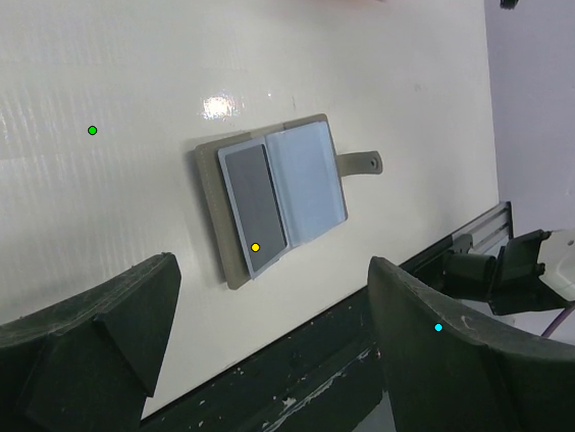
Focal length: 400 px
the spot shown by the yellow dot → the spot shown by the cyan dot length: 21.7 cm
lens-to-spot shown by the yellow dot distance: 29.0 cm
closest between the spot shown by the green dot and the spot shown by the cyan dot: the spot shown by the cyan dot
